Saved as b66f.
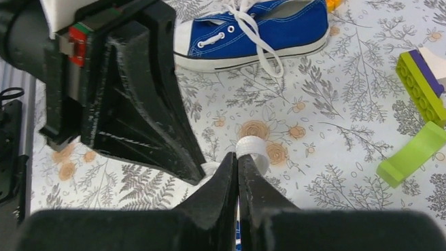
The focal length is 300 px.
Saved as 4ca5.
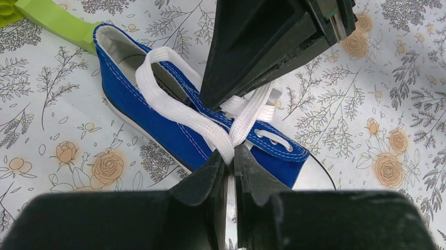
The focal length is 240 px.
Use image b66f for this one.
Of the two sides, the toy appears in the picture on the right.
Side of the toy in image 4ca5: left.
